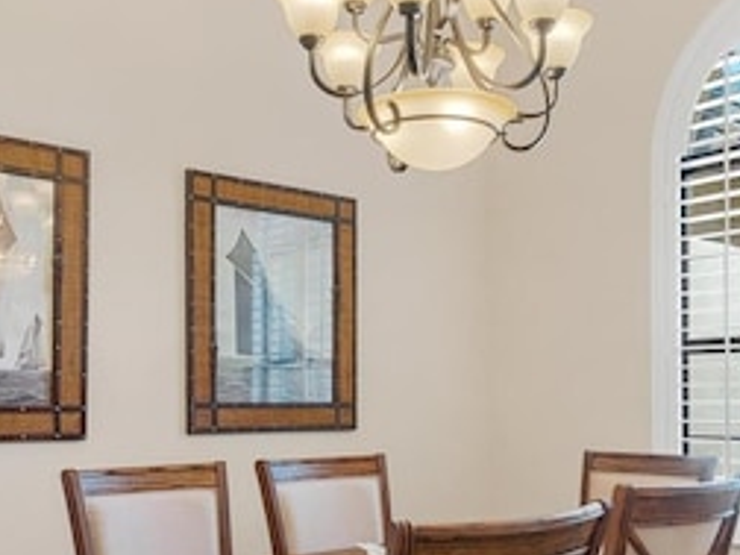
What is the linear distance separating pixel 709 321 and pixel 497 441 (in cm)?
126

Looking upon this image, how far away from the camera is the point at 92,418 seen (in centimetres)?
325

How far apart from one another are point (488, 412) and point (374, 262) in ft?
3.22

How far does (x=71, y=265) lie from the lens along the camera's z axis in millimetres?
3247

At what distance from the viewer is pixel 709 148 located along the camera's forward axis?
147 inches

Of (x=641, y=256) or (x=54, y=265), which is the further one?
(x=641, y=256)

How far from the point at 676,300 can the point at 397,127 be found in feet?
6.58

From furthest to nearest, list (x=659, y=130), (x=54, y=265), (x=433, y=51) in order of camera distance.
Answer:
(x=659, y=130)
(x=54, y=265)
(x=433, y=51)

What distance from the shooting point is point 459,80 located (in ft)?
8.16

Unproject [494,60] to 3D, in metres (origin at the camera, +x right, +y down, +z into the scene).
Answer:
(0.33, -0.55, 2.48)

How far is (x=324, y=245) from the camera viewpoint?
3.99 metres

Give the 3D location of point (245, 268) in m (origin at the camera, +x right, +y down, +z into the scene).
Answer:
(-0.50, -0.02, 3.71)

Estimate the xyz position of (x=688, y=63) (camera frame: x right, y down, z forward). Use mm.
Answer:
(1291, -844, 3823)

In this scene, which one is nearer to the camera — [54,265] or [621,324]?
[54,265]

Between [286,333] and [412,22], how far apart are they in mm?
1984

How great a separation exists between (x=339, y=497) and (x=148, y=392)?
910mm

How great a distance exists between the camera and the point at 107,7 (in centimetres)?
351

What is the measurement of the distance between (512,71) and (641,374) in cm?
164

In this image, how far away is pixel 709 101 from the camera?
3.75 m

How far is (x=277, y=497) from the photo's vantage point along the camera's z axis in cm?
282

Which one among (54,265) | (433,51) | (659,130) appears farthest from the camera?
(659,130)

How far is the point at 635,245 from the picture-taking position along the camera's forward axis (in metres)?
3.92
